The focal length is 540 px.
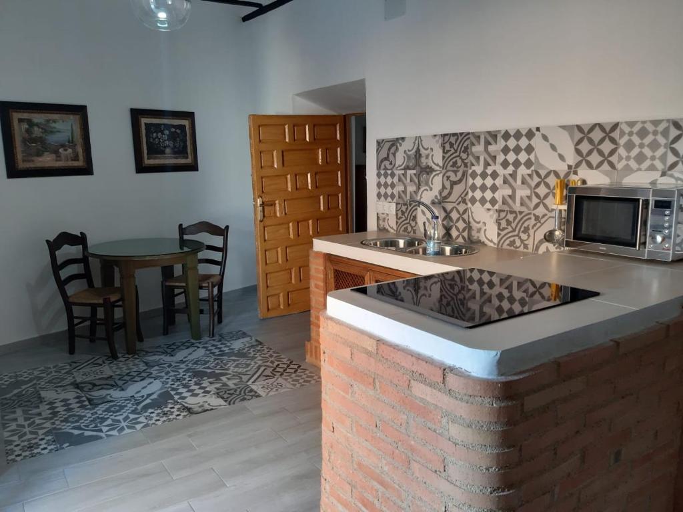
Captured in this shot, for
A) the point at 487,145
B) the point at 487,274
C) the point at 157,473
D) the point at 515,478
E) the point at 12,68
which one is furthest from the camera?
the point at 12,68

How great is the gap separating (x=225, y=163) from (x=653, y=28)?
4062 mm

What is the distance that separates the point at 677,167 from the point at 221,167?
164 inches

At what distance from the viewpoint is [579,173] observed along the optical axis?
2621mm

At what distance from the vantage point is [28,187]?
4.25 meters

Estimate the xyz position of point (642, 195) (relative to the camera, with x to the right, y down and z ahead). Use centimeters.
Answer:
(117, -23, 209)

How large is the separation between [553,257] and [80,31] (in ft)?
13.6

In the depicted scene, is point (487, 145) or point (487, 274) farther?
point (487, 145)

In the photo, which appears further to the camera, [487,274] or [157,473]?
[157,473]

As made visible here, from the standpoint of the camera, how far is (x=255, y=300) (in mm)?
5508

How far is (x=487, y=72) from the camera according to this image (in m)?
3.04

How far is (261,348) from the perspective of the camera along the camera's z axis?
414cm

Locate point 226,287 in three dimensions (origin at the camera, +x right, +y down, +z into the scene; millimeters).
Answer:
(-1223, 330, 5730)

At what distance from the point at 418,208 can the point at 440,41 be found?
105cm

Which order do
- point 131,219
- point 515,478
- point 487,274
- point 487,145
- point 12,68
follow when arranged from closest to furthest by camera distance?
point 515,478
point 487,274
point 487,145
point 12,68
point 131,219

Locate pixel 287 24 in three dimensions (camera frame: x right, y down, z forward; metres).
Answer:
(-0.49, -2.08, 4.84)

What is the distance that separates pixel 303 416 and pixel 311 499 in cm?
75

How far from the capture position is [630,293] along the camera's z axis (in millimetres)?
1726

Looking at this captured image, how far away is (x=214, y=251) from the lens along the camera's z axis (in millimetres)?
4902

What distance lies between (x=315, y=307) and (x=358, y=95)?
78.1 inches

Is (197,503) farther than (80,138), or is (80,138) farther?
(80,138)

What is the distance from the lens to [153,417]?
3.06 meters

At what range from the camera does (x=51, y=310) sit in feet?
14.6
